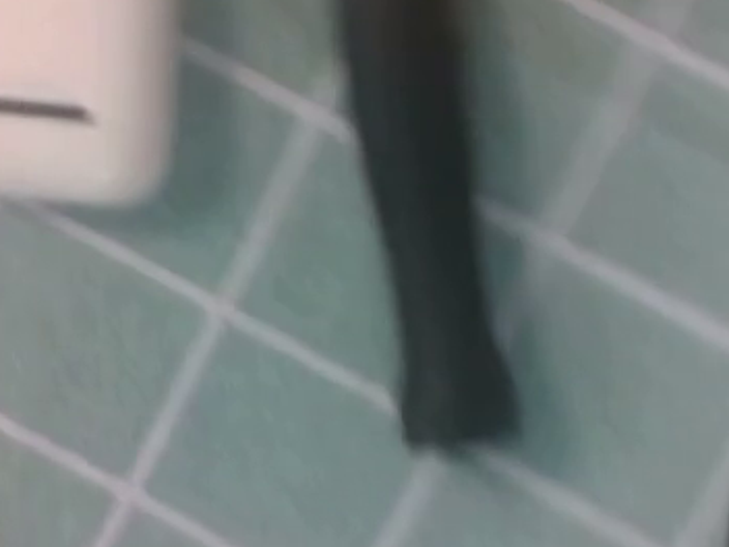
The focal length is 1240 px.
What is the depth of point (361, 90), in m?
0.234
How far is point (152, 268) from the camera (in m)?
0.248
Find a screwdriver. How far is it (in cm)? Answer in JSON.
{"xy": [421, 193], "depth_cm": 23.2}
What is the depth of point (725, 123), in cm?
24.1
